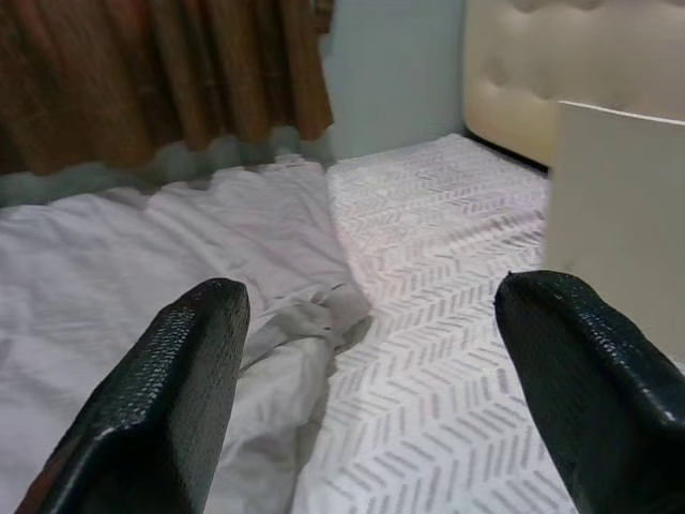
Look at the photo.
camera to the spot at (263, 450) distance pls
35.8 centimeters.
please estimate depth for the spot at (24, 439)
45.2 centimeters.
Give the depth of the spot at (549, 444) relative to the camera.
8.0 centimeters.
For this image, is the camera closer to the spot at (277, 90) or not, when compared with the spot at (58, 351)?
No.
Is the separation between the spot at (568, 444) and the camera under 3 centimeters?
No.
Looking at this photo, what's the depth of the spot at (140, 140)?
86.8 centimeters.
